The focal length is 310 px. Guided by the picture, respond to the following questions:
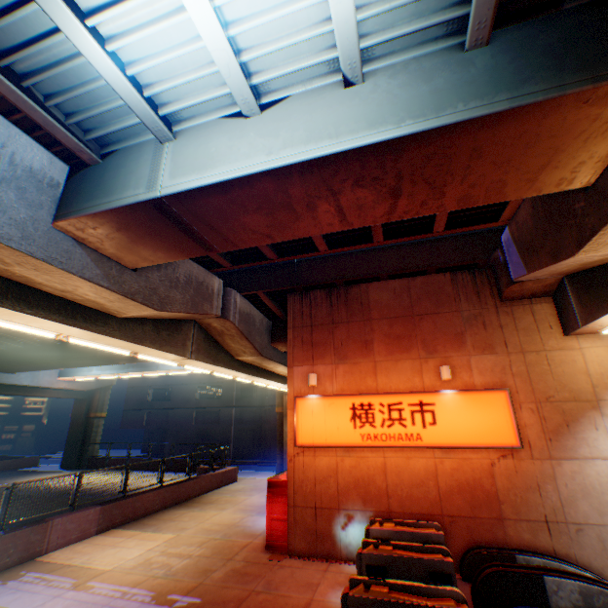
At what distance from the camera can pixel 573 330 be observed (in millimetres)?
8991

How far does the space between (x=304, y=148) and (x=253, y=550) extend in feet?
38.6

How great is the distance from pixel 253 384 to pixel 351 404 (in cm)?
3142

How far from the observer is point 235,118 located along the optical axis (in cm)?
555

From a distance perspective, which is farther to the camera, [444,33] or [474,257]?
[474,257]

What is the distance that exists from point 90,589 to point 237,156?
10897mm

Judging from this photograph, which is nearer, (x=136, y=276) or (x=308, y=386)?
(x=136, y=276)

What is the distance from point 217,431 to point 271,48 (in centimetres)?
3937

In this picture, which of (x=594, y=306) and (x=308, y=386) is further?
(x=308, y=386)

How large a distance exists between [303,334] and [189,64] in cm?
886

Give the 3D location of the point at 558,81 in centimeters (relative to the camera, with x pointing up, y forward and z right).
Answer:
(281, 395, 322)

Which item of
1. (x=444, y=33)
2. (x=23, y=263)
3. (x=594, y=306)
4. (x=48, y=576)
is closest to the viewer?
(x=444, y=33)

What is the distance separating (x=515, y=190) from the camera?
217 inches

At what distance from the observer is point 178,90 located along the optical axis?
5326 mm

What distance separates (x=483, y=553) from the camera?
8097 millimetres

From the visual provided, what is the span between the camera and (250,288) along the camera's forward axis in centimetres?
1352

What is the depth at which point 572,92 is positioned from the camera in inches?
152

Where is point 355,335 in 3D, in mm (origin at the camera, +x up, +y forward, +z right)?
(-1162, 11446, 1871)

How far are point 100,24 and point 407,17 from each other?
438cm

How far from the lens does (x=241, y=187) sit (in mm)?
5296

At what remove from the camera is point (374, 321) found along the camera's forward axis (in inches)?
450

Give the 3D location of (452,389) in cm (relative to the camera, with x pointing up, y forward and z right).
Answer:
(-272, 997, 473)

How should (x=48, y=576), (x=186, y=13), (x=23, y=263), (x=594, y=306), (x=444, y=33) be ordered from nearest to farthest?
(x=186, y=13) → (x=444, y=33) → (x=23, y=263) → (x=594, y=306) → (x=48, y=576)
